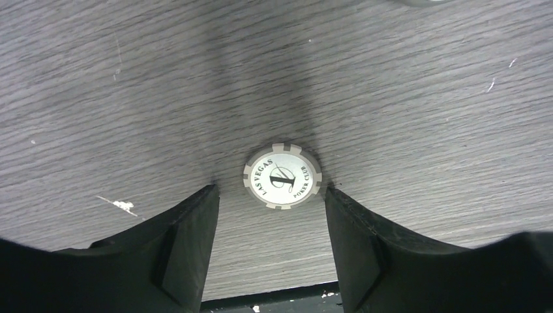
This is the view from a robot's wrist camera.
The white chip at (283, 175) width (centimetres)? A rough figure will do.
4 cm

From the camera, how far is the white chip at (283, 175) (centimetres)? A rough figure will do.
14 cm

